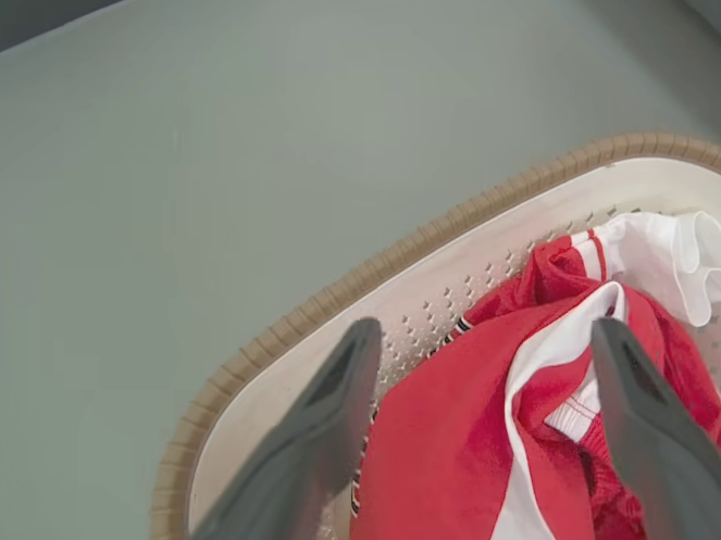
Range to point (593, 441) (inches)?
~8.9 inches.

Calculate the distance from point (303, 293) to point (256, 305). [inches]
~1.3 inches.

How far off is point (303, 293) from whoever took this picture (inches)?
~15.2 inches.

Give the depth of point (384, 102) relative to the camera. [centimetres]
~44.4 centimetres.

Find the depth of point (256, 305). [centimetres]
~38.7 centimetres.

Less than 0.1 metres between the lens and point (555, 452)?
No.

